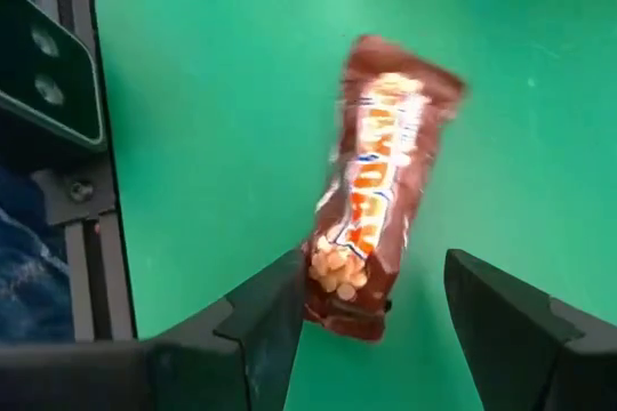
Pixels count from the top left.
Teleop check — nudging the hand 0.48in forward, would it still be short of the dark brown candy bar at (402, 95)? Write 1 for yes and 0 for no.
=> 1
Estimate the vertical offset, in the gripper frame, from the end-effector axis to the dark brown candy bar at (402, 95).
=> up by 1.8in
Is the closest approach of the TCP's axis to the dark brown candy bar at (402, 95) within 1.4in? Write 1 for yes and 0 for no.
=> 0
